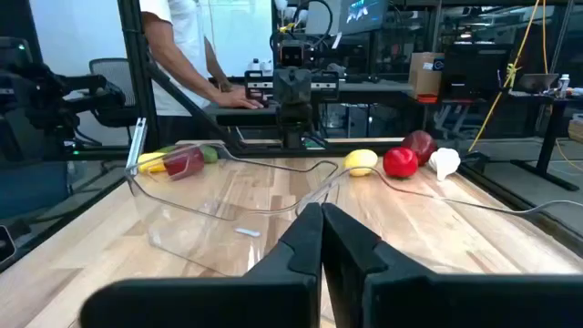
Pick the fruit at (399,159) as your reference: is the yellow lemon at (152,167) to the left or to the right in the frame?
left

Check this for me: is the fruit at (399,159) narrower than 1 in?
no

